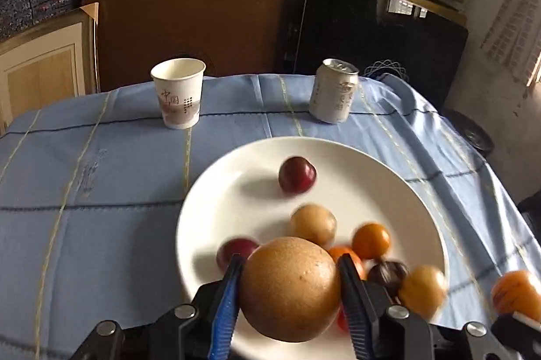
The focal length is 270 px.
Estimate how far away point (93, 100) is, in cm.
35.9
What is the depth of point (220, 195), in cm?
25.5
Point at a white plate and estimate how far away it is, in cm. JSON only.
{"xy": [237, 197], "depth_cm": 26.8}
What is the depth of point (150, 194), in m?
0.267
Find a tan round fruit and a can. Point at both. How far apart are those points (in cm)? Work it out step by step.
Tan round fruit: pixel (290, 286), depth ≈ 9.6 cm
Can: pixel (337, 77), depth ≈ 35.3 cm
Difference across the image ≈ 21.1 cm
Depth difference = 35.3 - 9.6 = 25.7 cm
Distance = √(difference across the image² + depth difference²) = √(21.1² + 25.7²) = 33.3 cm
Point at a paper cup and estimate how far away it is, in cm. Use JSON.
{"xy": [171, 81], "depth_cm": 28.4}
